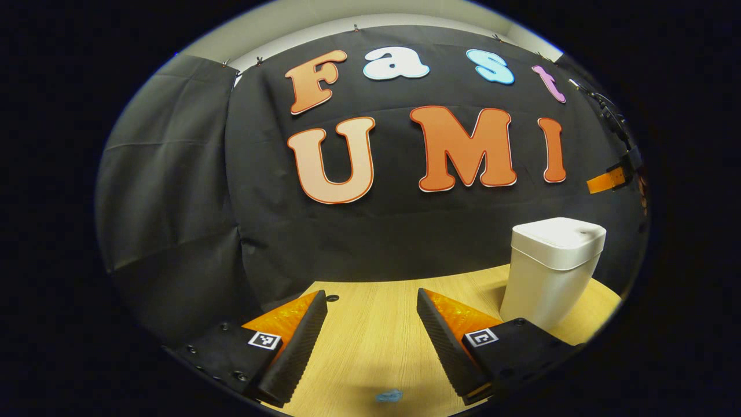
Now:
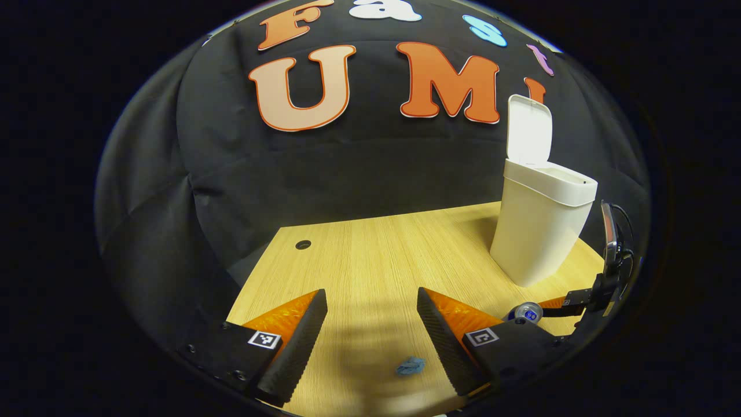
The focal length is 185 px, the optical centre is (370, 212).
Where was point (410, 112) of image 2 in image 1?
[428, 187]
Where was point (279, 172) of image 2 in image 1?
[317, 236]
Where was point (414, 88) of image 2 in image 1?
[430, 161]
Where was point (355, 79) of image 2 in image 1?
[377, 155]
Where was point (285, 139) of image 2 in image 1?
[322, 209]
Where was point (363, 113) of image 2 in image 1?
[387, 189]
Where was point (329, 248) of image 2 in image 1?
[354, 302]
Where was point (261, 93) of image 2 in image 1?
[300, 163]
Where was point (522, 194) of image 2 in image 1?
[525, 262]
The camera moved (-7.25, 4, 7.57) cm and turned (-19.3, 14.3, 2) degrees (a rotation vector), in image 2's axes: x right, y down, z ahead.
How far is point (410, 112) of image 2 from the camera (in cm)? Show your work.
Match in image 1: (428, 187)
Lens distortion: too large to triangulate
Depth by eye ≈ 44.0 cm
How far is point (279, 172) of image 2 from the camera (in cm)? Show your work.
Match in image 1: (317, 236)
Lens distortion: too large to triangulate
Depth by eye ≈ 52.6 cm
